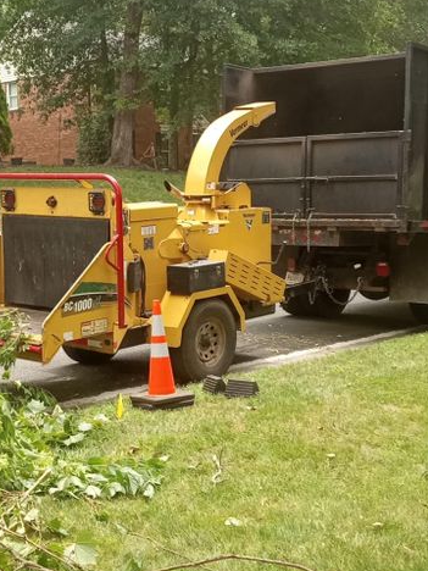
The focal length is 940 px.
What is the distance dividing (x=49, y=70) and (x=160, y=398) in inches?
827

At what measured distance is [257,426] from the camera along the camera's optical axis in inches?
242

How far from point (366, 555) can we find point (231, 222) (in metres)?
4.67

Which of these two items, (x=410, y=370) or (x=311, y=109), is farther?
(x=311, y=109)

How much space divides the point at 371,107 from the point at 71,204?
4.73 metres

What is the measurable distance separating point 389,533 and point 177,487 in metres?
1.19

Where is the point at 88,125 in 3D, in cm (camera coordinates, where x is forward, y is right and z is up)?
(2992, -402, 513)

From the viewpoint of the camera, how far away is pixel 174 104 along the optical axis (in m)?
26.2

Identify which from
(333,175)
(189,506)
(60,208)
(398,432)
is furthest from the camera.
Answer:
(333,175)

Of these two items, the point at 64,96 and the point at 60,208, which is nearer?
the point at 60,208

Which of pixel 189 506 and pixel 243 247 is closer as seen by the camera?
pixel 189 506

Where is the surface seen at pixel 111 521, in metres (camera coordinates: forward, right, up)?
(4.51, -0.49, -1.13)

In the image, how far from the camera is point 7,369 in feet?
20.6

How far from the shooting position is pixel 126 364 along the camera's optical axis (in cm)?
894

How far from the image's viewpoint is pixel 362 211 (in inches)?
397

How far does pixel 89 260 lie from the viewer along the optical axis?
768cm

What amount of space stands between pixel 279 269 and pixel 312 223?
0.85 m

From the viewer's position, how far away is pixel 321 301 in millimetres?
11916

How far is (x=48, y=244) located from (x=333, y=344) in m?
3.60

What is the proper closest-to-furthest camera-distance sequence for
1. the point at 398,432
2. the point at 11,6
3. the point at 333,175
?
the point at 398,432 → the point at 333,175 → the point at 11,6

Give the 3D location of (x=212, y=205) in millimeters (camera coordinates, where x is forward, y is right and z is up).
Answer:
(8388, -16, 709)

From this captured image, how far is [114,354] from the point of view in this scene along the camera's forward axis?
8.45 metres

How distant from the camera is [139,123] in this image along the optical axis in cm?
3685
